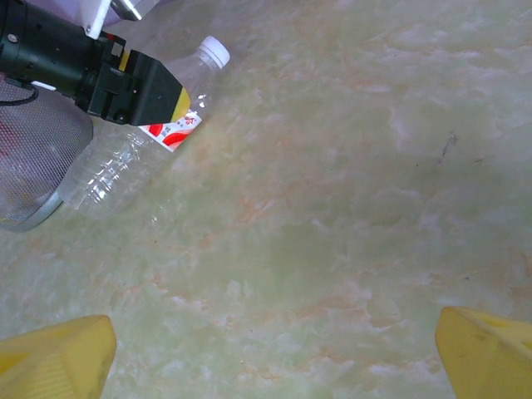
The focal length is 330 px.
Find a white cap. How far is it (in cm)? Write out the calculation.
Position in the image: (211, 46)
Endpoints: (204, 39), (227, 62)
Apparent size = sqrt((227 - 204)^2 + (62 - 39)^2) = 33 px
Real size: about 3.3 cm
Depth = focal length * real size / apparent size = 330 * 3.3 / 33 = 33.0 cm
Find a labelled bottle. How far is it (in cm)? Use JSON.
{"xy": [125, 155], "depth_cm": 35.2}
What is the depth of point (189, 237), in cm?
31.4
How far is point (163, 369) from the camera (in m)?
0.271
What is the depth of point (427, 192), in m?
0.228
